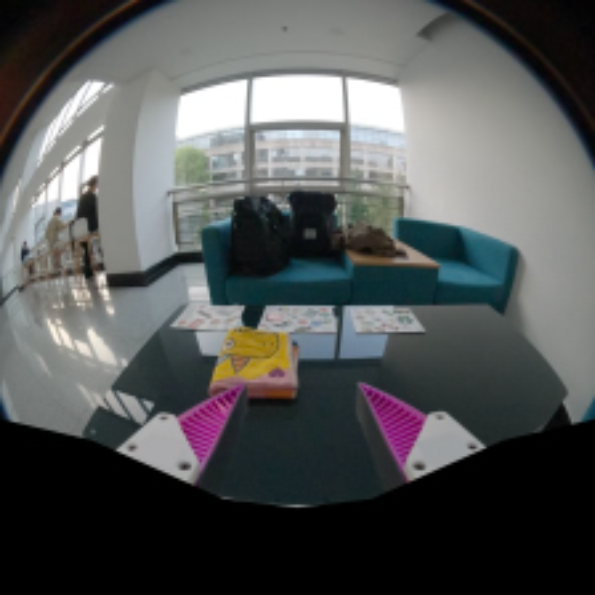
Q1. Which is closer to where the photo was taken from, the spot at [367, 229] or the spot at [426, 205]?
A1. spot at [367, 229]

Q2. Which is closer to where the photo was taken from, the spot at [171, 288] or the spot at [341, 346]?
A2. spot at [341, 346]

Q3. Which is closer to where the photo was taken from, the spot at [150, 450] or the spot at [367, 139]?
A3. spot at [150, 450]

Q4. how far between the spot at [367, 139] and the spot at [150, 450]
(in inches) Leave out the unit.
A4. 129.8

